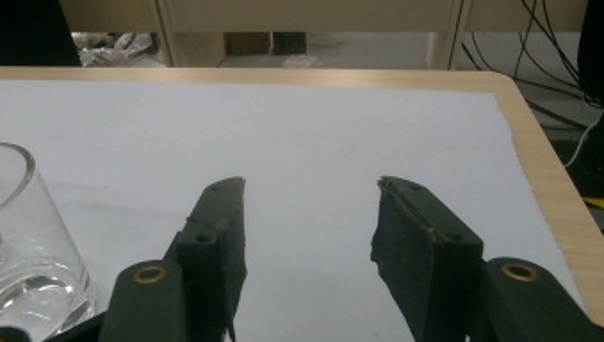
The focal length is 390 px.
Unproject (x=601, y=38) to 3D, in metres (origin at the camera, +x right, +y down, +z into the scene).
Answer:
(0.891, -0.395, 1.219)

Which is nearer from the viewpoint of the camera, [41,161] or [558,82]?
[41,161]

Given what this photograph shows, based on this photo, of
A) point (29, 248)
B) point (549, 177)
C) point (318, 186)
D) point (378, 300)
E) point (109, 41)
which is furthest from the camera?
point (109, 41)

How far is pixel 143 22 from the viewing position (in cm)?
169.9

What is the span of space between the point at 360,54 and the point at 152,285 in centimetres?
234.7

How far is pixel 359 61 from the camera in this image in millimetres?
2199

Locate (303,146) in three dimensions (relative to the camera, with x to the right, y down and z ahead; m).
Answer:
(0.001, -0.018, 0.303)

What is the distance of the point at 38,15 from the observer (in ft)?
4.166

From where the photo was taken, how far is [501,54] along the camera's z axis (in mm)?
2098

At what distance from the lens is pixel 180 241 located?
0.072 meters

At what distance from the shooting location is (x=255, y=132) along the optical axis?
321 millimetres

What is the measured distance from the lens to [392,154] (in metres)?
0.291

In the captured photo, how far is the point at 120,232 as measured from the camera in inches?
9.24

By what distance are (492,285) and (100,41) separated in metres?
2.952

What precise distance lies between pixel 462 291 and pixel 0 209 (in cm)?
14.4

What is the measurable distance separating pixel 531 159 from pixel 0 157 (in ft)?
1.125

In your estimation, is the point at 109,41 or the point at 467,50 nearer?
the point at 467,50

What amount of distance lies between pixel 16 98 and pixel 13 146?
1.036 feet

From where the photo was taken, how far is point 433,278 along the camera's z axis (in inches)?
2.83

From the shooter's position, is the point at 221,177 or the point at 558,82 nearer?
the point at 221,177

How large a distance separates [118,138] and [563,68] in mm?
2203

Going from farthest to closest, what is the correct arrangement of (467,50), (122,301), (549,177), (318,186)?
(467,50) → (549,177) → (318,186) → (122,301)

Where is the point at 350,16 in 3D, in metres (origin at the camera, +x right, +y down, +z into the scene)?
(0.186, -0.604, 1.551)
